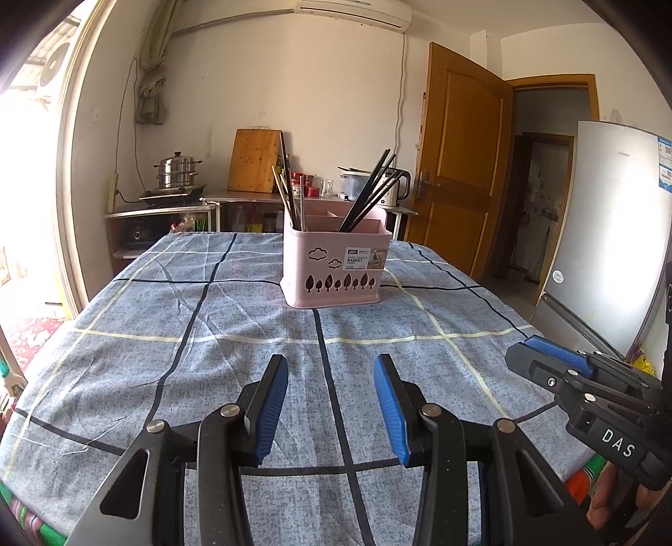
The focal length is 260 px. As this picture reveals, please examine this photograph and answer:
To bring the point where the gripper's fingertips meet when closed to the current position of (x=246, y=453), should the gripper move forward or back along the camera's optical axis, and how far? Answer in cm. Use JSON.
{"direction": "back", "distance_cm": 7.0}

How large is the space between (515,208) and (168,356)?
11.759 feet

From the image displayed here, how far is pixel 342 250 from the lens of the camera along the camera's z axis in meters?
0.344

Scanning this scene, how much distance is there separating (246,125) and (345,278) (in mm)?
1611

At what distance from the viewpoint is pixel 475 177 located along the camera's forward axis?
145.4cm

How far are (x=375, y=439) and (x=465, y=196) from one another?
1.770 m

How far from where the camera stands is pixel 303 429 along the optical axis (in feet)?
0.616

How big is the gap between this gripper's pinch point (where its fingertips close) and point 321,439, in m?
0.095

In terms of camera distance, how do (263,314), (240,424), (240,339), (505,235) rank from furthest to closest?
(505,235) → (263,314) → (240,339) → (240,424)

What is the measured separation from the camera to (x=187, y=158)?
1.173 meters

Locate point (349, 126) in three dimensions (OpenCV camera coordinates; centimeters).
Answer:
(11.3, -115.5, 150.5)

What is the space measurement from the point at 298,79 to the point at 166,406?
1910mm

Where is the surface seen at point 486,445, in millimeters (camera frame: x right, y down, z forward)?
(48, 47, 59)

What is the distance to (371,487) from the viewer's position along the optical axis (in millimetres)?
146

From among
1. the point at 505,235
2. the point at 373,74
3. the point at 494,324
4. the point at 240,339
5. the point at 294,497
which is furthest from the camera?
the point at 505,235

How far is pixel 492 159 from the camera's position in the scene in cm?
140.5

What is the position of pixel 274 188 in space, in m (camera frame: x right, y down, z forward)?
(-0.382, -0.688, 1.554)

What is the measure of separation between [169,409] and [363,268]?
30.4cm

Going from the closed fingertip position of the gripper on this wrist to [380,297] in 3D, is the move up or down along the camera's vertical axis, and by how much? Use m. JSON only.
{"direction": "up", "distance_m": 0.030}

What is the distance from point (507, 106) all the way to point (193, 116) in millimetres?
2249

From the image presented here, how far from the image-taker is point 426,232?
158.5cm

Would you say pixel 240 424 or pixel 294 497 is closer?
pixel 240 424

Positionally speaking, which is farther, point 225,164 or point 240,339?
point 225,164

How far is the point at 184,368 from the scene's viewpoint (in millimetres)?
221

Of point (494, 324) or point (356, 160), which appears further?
point (356, 160)

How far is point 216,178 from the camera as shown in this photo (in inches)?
59.08

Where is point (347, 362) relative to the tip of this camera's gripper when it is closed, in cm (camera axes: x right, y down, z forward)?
(1.5, 3.7, 13.7)
